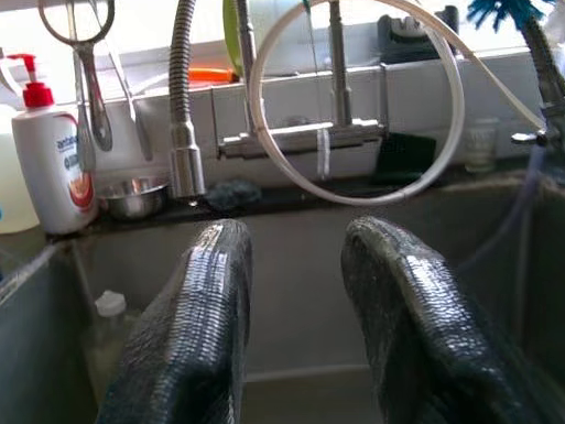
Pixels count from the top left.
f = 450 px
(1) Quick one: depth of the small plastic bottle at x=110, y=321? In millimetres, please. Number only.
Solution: 463
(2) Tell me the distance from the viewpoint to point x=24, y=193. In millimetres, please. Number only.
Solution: 475
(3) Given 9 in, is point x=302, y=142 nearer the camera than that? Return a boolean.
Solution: false
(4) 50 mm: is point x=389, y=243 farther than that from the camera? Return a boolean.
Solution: true
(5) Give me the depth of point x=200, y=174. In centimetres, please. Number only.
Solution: 30.3
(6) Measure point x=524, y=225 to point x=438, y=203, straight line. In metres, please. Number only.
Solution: 0.102
